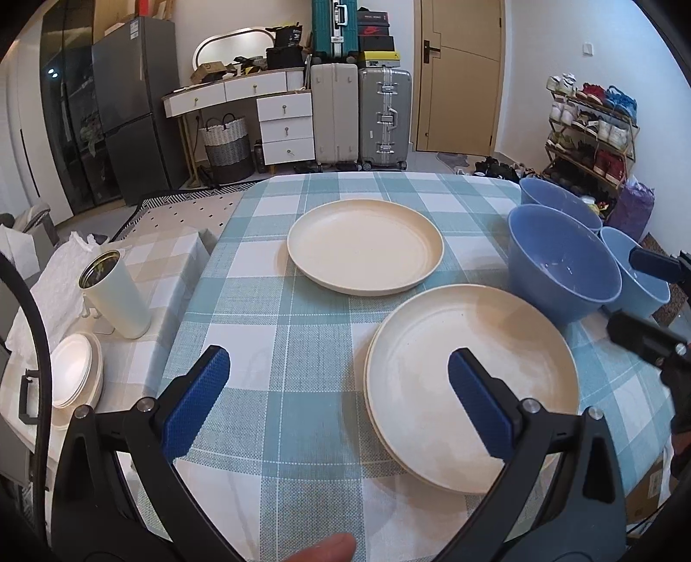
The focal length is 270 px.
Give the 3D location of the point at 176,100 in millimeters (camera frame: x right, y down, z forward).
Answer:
(-1142, -1192, 1318)

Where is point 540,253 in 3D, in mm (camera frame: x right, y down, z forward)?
(284, -22, 290)

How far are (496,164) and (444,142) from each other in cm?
62.7

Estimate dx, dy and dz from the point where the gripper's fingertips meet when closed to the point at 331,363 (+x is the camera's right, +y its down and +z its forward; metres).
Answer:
(-0.006, 0.054, 0.109)

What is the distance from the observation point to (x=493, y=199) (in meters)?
0.502

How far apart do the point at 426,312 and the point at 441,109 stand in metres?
2.558

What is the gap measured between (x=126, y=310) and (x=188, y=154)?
211.1 cm

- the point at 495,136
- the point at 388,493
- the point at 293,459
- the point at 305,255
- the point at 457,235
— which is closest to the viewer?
the point at 388,493

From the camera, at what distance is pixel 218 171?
5.768 ft

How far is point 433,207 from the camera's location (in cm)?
46.0

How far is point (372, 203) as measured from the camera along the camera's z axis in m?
0.416

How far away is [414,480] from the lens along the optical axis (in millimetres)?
149

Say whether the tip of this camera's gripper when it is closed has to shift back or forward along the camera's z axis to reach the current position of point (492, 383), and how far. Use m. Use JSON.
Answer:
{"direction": "back", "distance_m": 0.056}

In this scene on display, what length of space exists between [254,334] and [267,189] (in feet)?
1.157

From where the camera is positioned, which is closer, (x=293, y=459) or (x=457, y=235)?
(x=293, y=459)

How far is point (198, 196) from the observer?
168.5cm

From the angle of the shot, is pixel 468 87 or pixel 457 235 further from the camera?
pixel 468 87

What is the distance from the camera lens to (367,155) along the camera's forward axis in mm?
1743

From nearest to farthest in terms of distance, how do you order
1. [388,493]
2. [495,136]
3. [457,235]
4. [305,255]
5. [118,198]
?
[388,493], [305,255], [457,235], [118,198], [495,136]

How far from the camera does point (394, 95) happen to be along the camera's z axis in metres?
1.459

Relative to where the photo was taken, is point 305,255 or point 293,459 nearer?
point 293,459

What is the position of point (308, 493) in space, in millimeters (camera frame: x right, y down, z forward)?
(-22, 169, 145)

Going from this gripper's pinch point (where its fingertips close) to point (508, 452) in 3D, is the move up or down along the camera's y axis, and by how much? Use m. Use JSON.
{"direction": "down", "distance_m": 0.019}

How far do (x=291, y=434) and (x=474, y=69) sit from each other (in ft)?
9.703

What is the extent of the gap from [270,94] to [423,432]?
188.0cm

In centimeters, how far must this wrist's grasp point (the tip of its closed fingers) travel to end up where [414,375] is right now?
11.8

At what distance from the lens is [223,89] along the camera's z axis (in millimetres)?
1332
